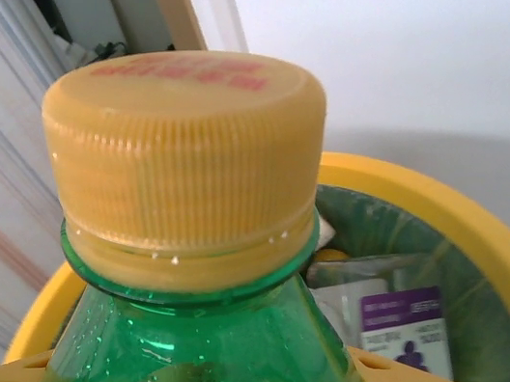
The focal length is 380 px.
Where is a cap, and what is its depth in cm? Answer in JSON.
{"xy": [185, 152], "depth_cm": 5.0}
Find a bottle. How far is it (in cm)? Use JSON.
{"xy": [199, 353], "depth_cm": 6.2}
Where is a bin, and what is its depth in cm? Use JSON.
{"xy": [385, 208], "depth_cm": 22.6}
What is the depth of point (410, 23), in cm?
33.3
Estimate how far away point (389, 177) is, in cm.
21.6
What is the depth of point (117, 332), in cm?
6.4
